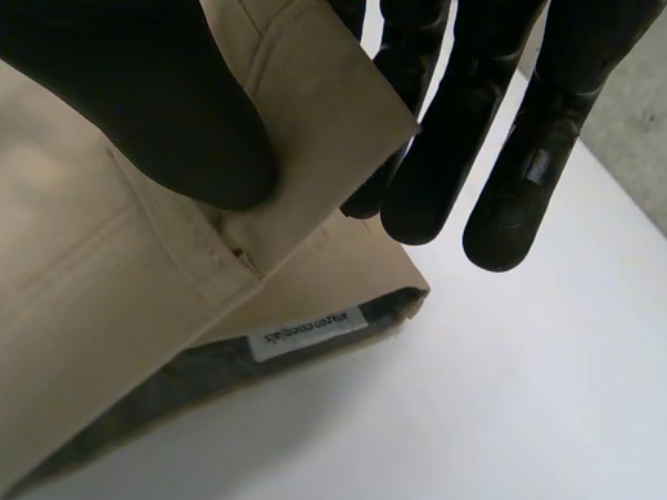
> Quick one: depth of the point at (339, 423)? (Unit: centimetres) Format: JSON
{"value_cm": 24.1}
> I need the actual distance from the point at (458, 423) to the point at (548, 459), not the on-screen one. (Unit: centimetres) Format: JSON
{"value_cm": 6.8}
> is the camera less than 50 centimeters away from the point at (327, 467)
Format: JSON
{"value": true}
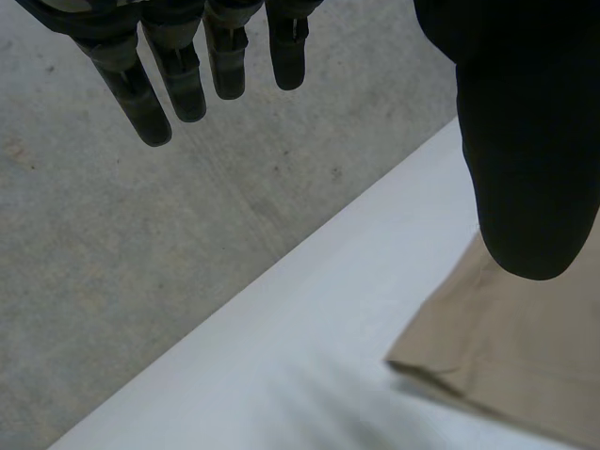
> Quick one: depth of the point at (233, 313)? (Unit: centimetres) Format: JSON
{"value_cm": 63.1}
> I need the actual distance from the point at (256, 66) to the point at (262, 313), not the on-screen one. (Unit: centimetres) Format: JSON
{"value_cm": 48.2}
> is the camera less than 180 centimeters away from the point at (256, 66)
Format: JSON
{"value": true}
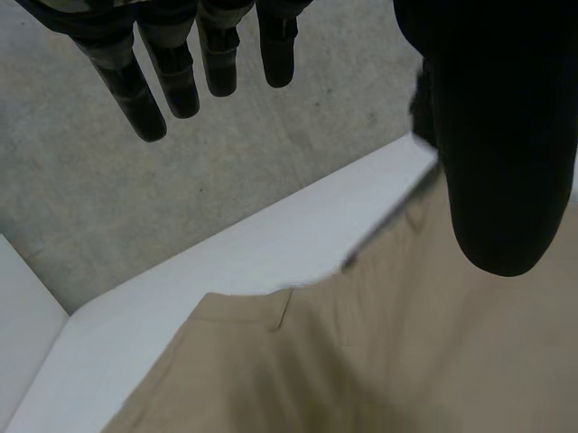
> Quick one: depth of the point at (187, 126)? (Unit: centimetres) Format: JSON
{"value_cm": 71.1}
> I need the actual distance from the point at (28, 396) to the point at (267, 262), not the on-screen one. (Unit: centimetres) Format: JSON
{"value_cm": 38.1}
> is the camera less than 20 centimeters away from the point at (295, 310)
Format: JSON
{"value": false}
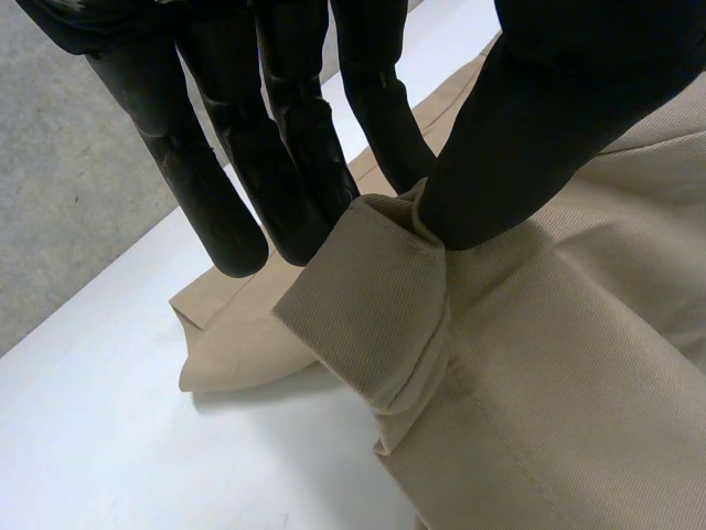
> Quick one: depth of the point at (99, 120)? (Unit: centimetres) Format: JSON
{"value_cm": 61.4}
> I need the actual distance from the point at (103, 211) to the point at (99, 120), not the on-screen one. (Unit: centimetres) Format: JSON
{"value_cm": 13.0}
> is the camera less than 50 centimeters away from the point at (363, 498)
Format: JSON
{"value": true}
